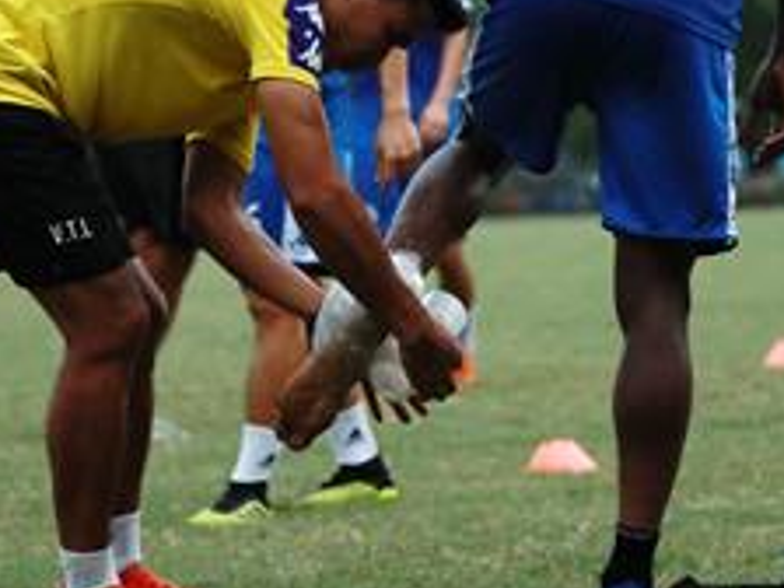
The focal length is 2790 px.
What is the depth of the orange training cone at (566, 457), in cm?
955.5
